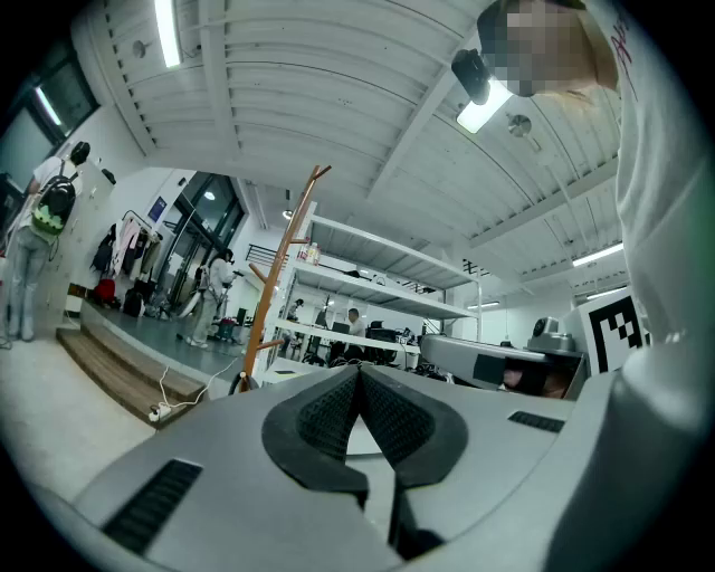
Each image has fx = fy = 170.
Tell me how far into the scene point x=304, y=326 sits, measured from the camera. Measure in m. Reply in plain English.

Maybe 1.05 m.

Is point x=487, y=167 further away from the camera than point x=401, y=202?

No

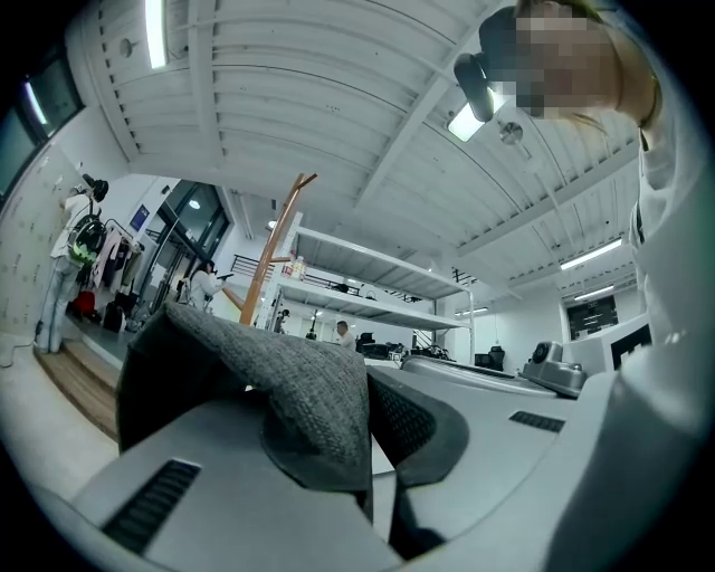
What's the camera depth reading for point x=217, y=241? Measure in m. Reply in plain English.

It's about 5.42 m away.

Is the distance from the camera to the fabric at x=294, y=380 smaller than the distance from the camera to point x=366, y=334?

Yes

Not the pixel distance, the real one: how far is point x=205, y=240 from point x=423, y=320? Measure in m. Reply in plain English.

6.95 m

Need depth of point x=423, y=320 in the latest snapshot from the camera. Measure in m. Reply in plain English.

It's about 1.44 m away.

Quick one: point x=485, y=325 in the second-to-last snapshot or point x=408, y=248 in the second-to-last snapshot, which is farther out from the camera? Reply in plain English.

My answer is point x=485, y=325 in the second-to-last snapshot.

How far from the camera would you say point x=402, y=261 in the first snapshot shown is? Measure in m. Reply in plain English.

About 1.72 m from the camera.

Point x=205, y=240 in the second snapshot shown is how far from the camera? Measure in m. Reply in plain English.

Its depth is about 4.60 m.

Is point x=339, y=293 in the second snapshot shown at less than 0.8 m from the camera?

No

